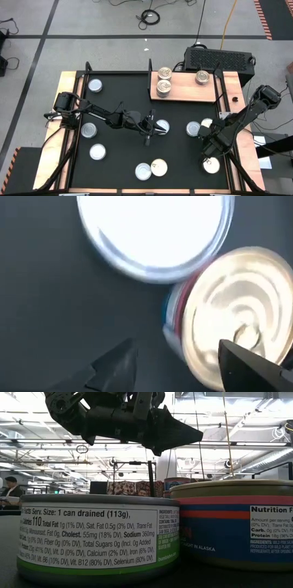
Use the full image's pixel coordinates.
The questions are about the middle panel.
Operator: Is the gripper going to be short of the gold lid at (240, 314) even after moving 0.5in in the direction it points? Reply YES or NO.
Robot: YES
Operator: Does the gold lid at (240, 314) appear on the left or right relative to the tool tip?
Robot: right
